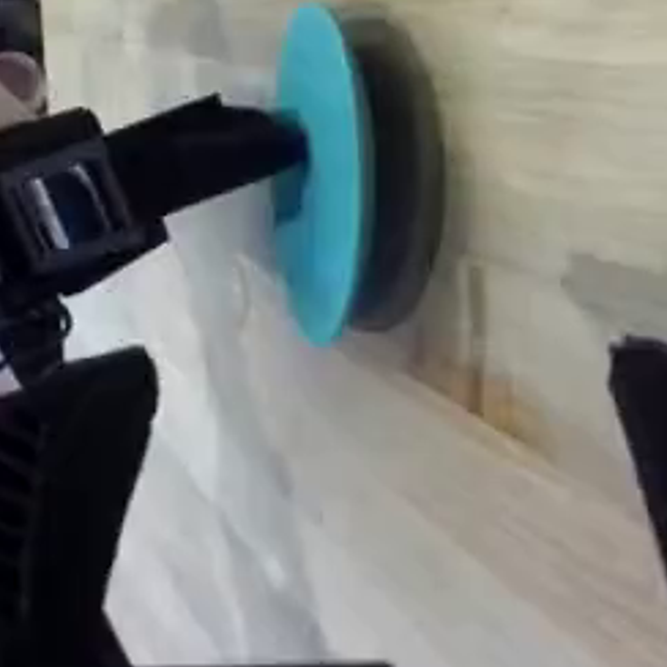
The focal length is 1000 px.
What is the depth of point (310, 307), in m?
0.354
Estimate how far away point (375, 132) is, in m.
0.331
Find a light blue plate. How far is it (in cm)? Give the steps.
Pixel: (323, 195)
Edges: (322, 6), (322, 343)
Span in pixels = 343 - 6 = 337 px
True span ≈ 11.0 cm
Distance = focal length * true span / span in pixels = 1000 * 11.0 / 337 = 32.6 cm
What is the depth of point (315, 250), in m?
0.351
